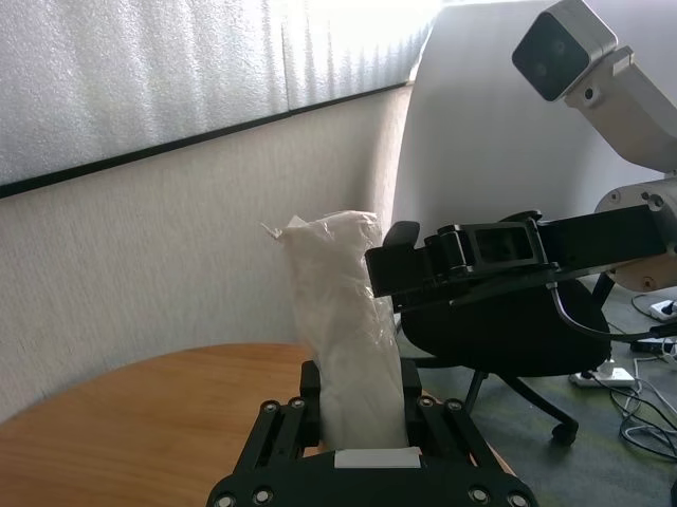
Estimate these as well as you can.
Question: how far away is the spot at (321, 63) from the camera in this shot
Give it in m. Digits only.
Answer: 0.846

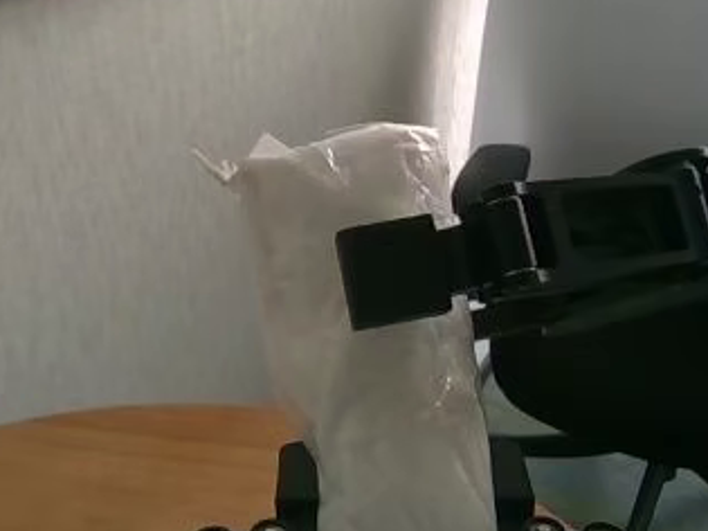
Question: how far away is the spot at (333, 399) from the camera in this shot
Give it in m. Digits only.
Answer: 0.163

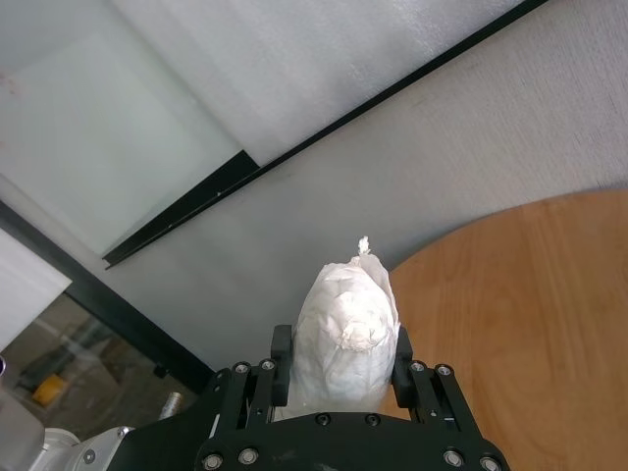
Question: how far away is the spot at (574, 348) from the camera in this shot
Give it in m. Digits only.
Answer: 0.355

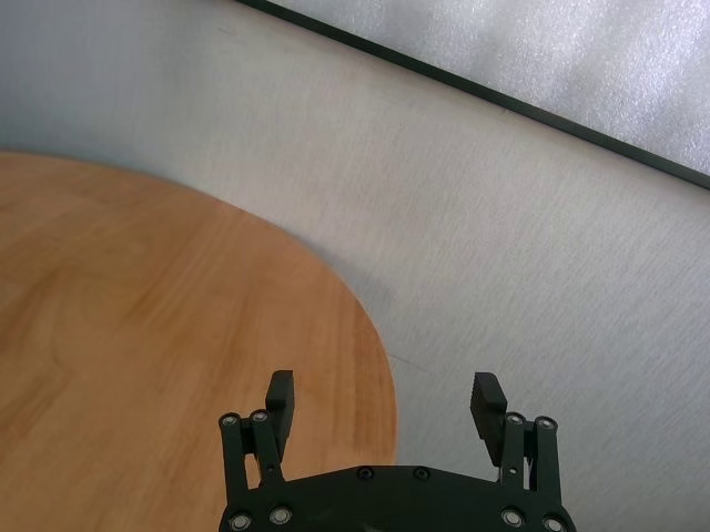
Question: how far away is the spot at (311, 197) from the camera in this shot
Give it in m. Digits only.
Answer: 0.564

